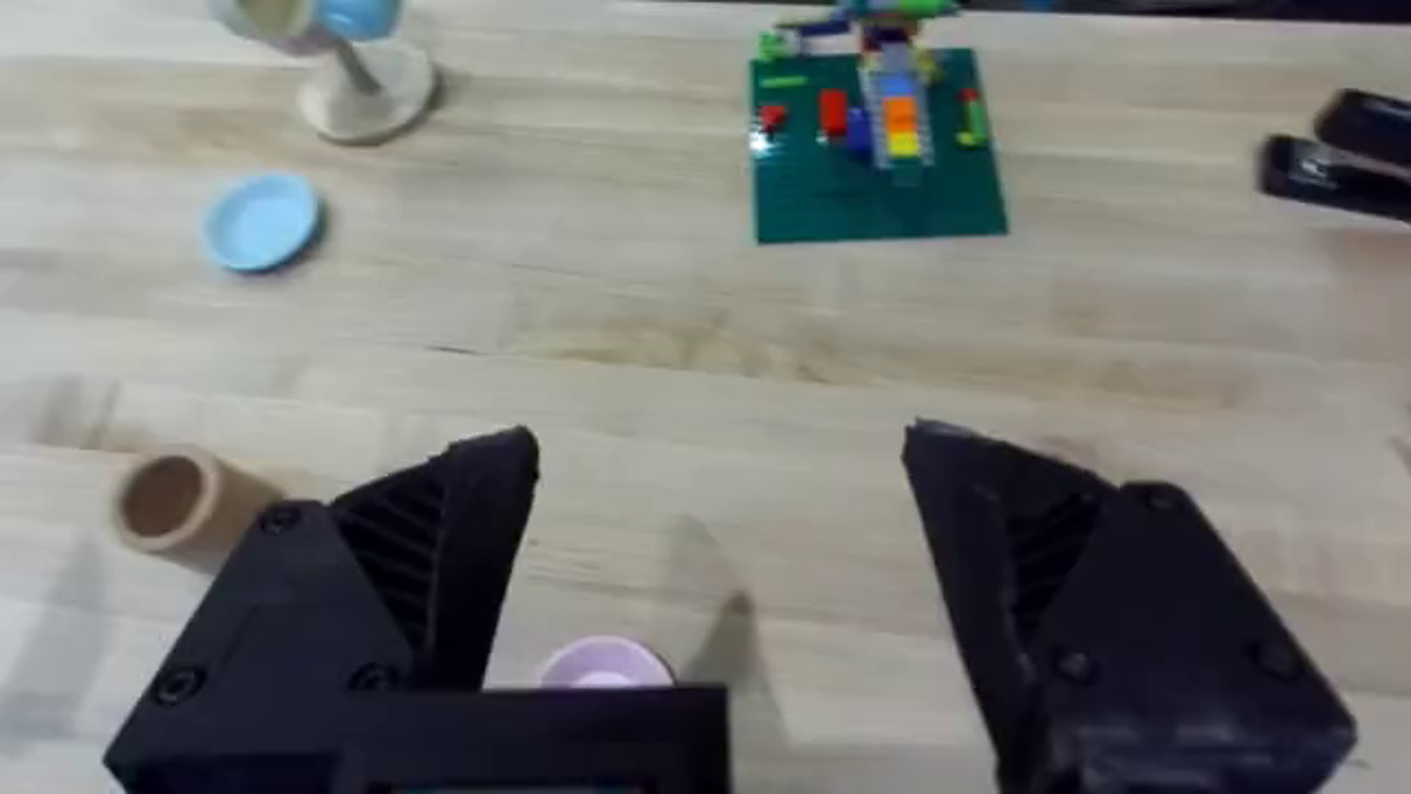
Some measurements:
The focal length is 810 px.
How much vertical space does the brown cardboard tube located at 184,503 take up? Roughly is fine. About 58 mm.
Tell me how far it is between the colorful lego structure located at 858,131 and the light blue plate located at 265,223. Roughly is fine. About 407 mm.
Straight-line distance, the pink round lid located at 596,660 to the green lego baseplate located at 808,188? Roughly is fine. About 322 mm.
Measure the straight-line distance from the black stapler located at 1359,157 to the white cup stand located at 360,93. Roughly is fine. About 663 mm.
